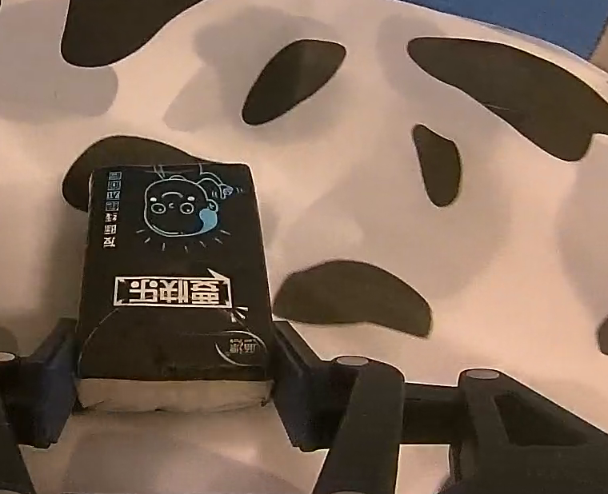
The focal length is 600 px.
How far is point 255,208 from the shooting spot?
0.483 feet

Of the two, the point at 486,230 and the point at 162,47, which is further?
the point at 162,47

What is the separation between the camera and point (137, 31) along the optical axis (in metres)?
0.24

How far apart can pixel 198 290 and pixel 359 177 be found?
3.96 inches

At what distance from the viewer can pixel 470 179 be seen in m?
0.21

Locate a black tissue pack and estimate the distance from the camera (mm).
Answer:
(173,260), 133 mm

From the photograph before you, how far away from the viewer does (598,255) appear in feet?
0.65

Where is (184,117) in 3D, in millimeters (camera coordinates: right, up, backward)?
(-46, 50, -225)

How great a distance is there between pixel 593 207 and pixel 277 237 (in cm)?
12.1

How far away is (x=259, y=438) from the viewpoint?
0.15 metres

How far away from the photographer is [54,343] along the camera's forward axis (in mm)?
109

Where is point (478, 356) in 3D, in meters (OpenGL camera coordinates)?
(0.056, -0.035, -0.181)

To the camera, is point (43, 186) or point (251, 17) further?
point (251, 17)

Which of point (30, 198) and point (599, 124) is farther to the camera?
point (599, 124)

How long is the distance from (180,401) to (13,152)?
12.9 cm

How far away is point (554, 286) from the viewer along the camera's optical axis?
194 mm

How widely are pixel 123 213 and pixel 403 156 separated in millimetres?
115

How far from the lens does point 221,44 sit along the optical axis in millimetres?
245
